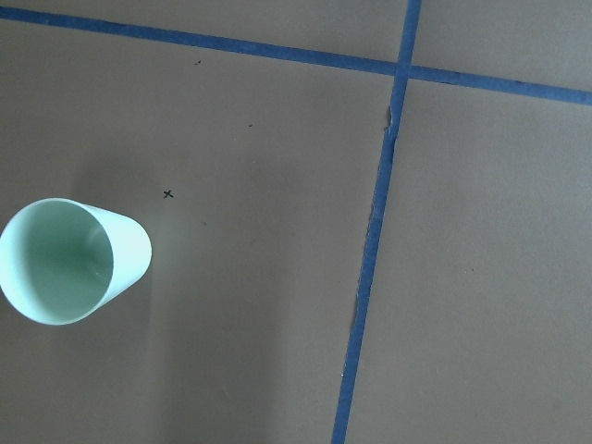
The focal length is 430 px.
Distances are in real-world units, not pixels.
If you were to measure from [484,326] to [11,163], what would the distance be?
39.5cm

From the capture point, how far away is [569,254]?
0.324 metres

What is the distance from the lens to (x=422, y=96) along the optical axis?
328 mm

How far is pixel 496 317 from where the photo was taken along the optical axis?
0.327 metres

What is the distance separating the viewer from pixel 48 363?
1.130ft

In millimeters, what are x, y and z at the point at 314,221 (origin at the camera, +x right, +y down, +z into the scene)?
(14, 1, 333)

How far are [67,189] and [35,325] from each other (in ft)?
0.371

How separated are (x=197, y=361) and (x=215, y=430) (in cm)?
5.7

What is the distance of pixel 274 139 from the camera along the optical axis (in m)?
0.333

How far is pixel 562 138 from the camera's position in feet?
1.059

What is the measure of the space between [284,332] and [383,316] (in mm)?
78

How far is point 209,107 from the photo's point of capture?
0.336m

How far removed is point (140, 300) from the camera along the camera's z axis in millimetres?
340

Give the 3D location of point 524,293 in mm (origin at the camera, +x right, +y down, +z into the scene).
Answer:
(174, 56, 326)

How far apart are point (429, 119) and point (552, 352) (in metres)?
0.201

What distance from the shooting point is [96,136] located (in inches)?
13.40

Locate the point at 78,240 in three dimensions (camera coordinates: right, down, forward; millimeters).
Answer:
(-168, 16, 328)

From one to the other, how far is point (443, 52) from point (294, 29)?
0.379 feet
